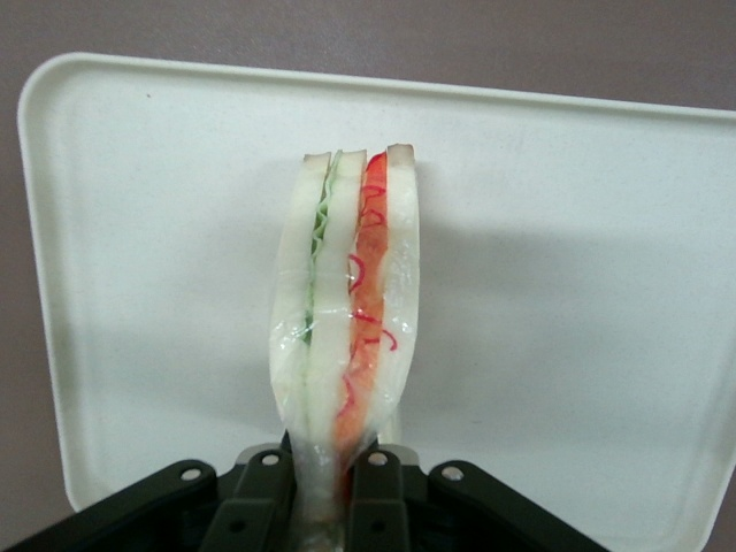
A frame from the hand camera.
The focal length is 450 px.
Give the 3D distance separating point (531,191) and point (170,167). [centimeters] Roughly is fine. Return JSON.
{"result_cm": 18}
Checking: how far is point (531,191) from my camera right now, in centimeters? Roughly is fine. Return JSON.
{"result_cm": 22}
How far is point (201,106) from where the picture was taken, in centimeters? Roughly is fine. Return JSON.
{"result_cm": 21}
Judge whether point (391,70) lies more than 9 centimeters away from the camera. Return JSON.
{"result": true}
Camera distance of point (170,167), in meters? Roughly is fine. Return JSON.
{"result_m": 0.22}
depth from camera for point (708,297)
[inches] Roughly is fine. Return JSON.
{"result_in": 9}
